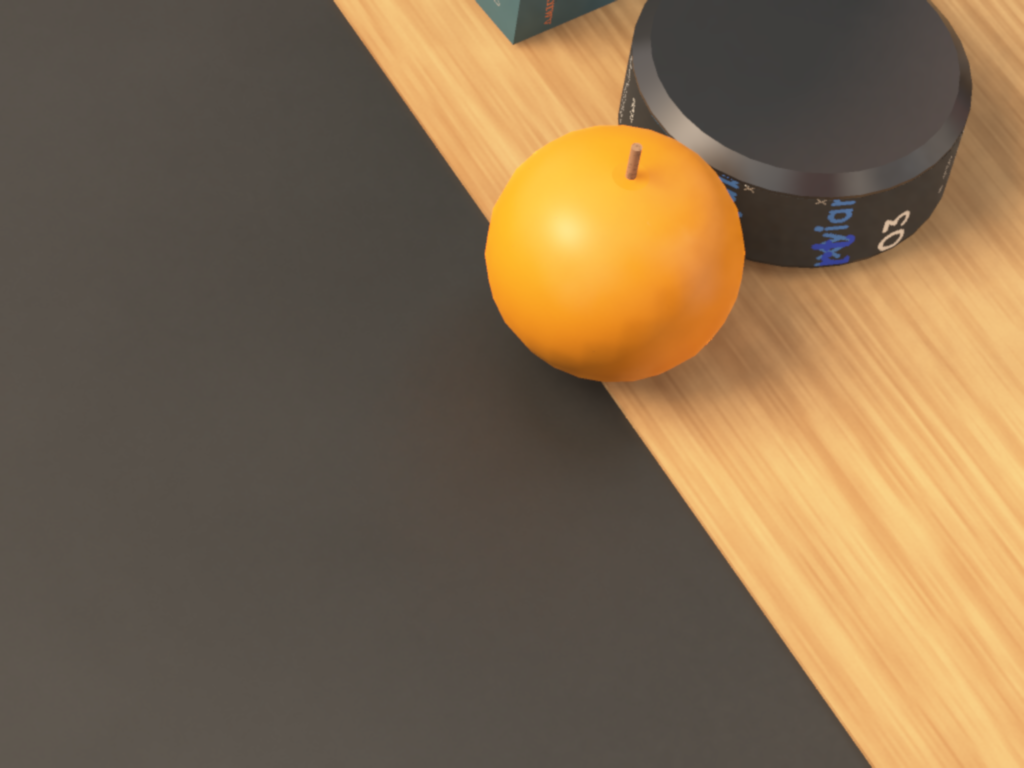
From the lens, the can seen at (808, 115) is about 84.5 cm away.
The z-distance from the camera to the spot at pixel (107, 621) is 77.9 cm.
The depth of the spot at pixel (993, 263) is 86.9 cm.
The straight-line distance between the can seen at (808, 115) and the spot at pixel (107, 621) is 21.1 cm.
In camera coordinates, the spot at pixel (895, 254) has a depth of 86.7 cm.
